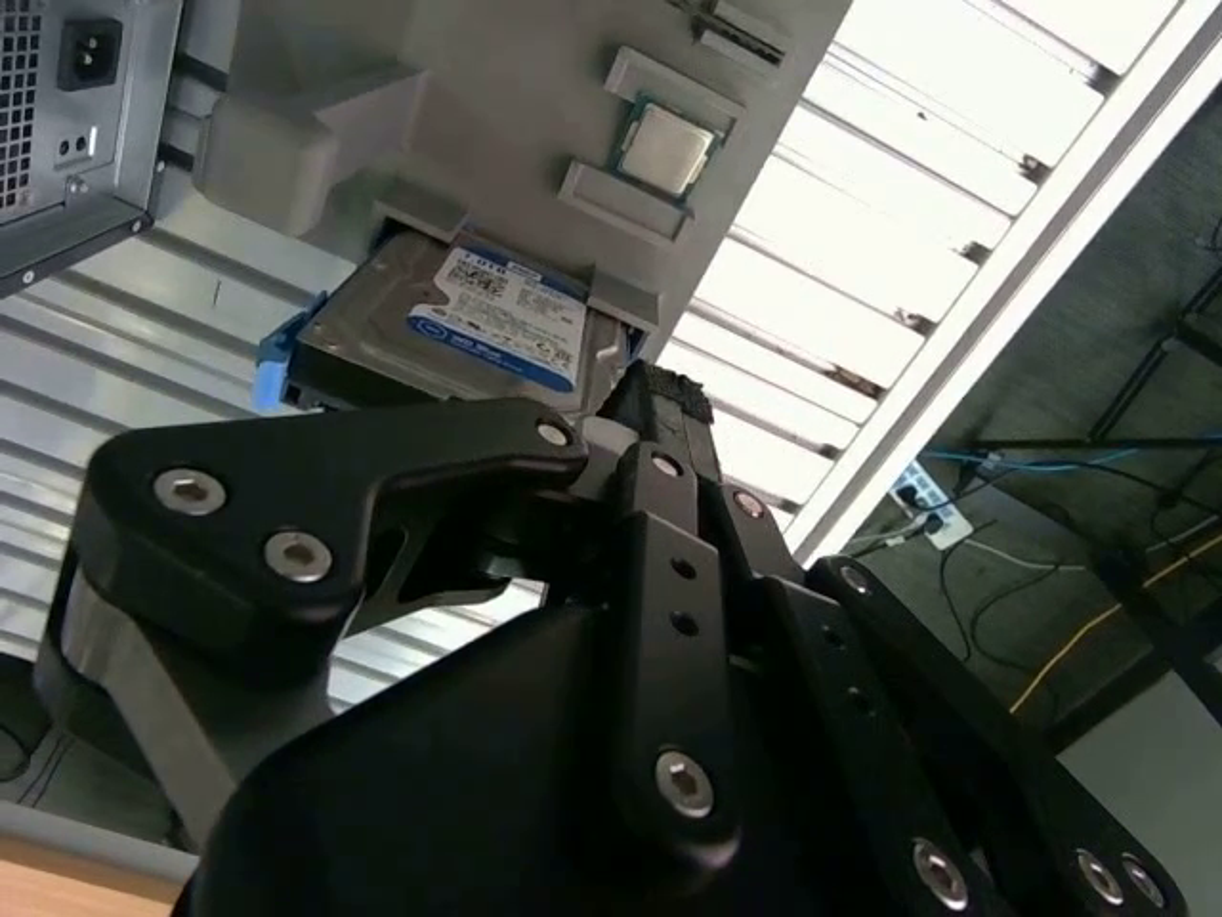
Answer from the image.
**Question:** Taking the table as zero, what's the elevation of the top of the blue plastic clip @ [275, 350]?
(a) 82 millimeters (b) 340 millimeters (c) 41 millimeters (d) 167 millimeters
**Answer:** (d)

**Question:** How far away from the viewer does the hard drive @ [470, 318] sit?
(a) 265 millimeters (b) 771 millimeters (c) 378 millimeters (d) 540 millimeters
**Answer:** (a)

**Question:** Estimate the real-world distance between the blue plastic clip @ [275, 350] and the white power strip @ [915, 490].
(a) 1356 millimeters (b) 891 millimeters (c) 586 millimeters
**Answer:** (a)

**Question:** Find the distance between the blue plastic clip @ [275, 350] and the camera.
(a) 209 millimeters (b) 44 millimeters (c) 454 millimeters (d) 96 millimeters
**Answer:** (a)

